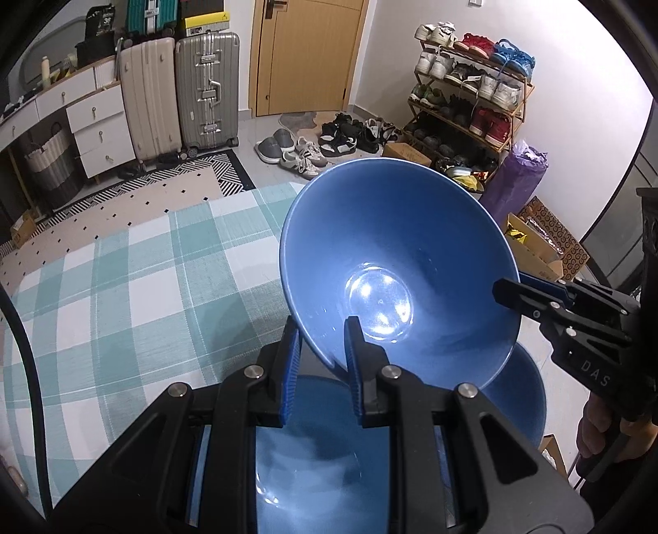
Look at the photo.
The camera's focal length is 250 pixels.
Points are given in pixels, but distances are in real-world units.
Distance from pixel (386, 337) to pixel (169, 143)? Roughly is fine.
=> 1.8 metres
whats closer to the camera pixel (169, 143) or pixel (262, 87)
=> pixel (169, 143)
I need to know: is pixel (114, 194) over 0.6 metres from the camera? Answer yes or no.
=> yes
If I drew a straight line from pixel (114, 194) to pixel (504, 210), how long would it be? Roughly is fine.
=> 2.5 metres
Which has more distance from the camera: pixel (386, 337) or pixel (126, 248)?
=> pixel (126, 248)
